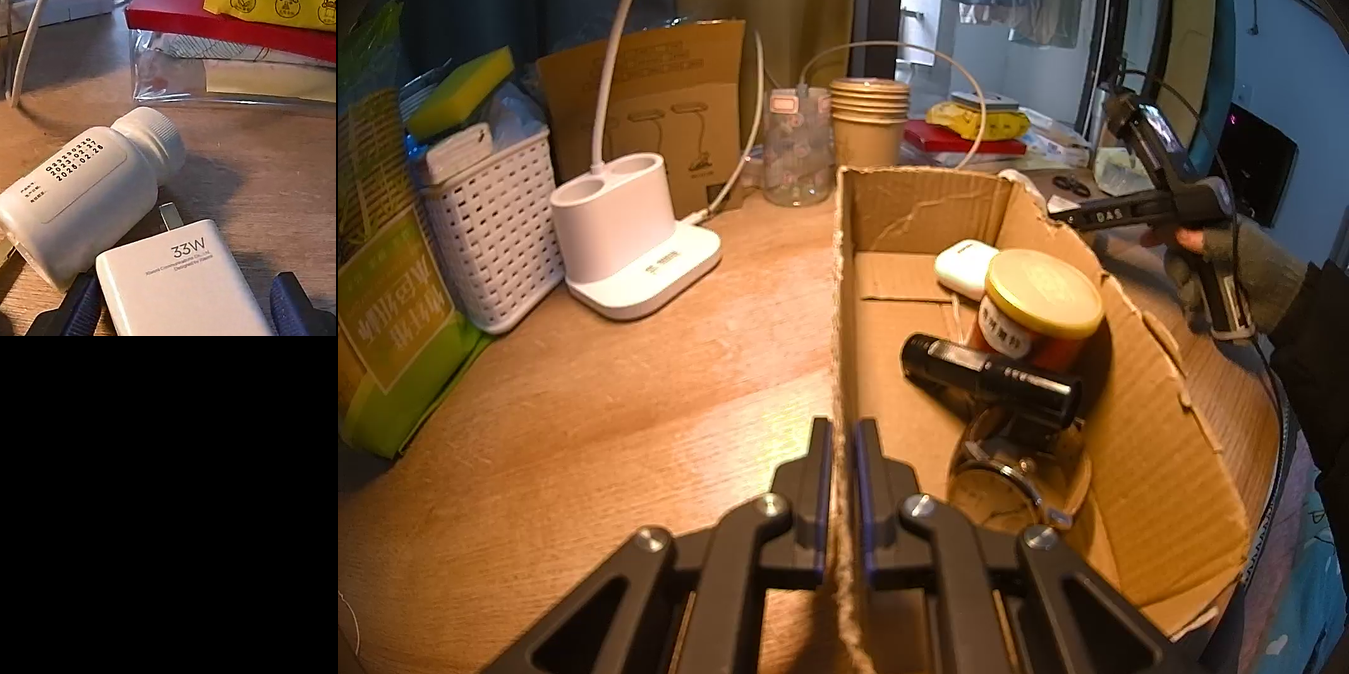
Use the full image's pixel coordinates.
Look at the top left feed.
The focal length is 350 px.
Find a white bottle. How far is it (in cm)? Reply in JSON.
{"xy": [82, 196], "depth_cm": 11.1}
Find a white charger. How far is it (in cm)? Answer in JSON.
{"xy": [191, 315], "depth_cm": 10.1}
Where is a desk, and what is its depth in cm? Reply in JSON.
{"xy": [304, 213], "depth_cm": 15.9}
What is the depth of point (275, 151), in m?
0.183
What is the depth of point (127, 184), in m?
0.121
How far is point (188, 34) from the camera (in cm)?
21.9
